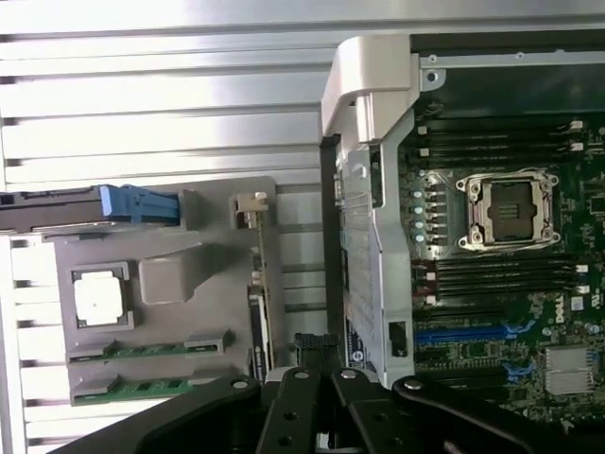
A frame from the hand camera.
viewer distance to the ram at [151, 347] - 0.359 m
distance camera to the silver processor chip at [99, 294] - 0.347 m
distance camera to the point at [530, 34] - 0.206 m
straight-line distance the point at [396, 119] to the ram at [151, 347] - 0.305 m
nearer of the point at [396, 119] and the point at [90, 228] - the point at [396, 119]
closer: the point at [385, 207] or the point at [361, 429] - the point at [361, 429]
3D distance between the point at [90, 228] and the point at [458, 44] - 0.259 m
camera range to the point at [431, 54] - 0.204 m
